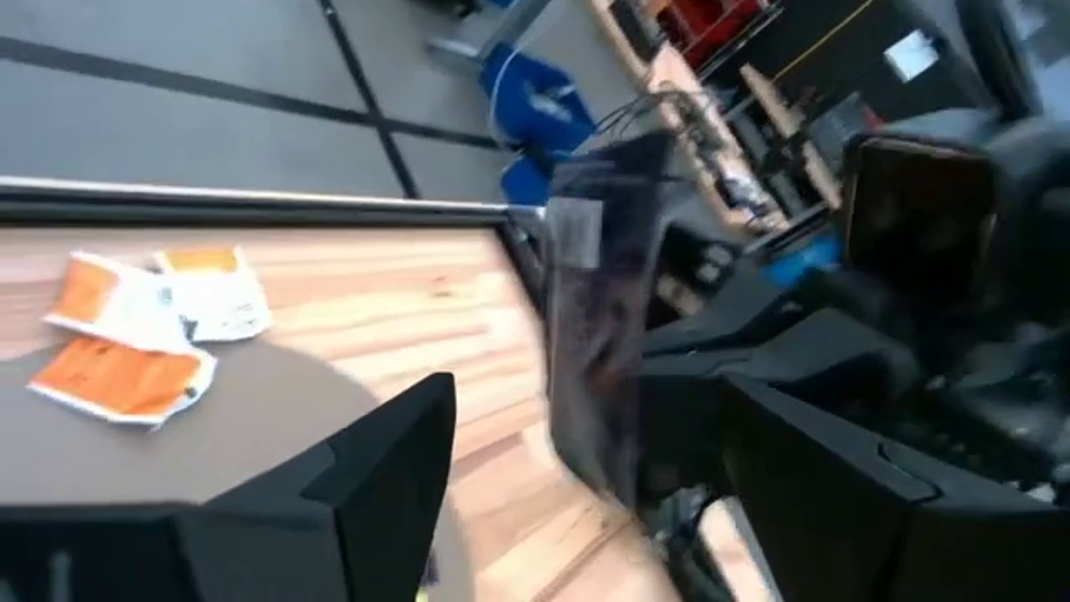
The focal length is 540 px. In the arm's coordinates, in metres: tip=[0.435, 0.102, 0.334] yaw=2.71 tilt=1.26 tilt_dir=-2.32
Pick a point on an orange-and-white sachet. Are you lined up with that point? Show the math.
Orange-and-white sachet: pixel (221, 300)
Spot straight below the gripper: (589, 400)
Gap right in the image ≈ -0.043 m
Gap up in the image ≈ 0.225 m
Image right, in the arm's axes = (cos(yaw), sin(yaw)) = (cos(2.71), sin(2.71)) = (-0.908, 0.418)
Image up, in the arm's axes = (-sin(yaw), cos(yaw)) = (-0.418, -0.908)
Move = gap right · image right + gap up · image up = -0.043 · (-0.908, 0.418) + 0.225 · (-0.418, -0.908) = (-0.055, -0.222) m
Target = tip + move = (0.435, 0.102) + (-0.055, -0.222) = (0.380, -0.120) m
Distance to move = √((-0.055)² + (-0.222)²) = 0.229 m
Lined up (within 0.02 m)? 0.229 ≥ 0.02, so no
